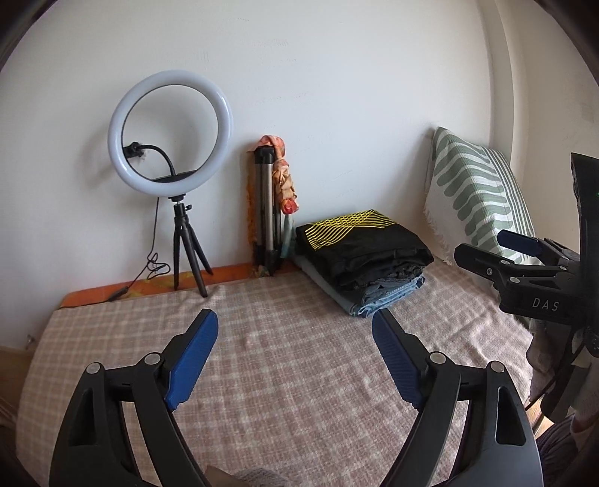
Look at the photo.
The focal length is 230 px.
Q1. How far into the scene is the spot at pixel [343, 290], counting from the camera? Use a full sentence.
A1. Relative to the camera, the spot at pixel [343, 290] sits at a depth of 44 centimeters.

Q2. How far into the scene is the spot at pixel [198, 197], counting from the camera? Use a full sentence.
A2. Relative to the camera, the spot at pixel [198, 197] sits at a depth of 50 centimeters.

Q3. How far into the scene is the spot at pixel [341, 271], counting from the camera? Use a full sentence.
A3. Relative to the camera, the spot at pixel [341, 271] sits at a depth of 41 centimeters.

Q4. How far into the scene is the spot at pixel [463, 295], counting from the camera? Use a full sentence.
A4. Relative to the camera, the spot at pixel [463, 295] sits at a depth of 47 centimeters.

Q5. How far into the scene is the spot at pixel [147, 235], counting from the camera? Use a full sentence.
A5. Relative to the camera, the spot at pixel [147, 235] sits at a depth of 49 centimeters.

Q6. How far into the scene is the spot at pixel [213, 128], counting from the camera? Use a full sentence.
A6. Relative to the camera, the spot at pixel [213, 128] sits at a depth of 44 centimeters.

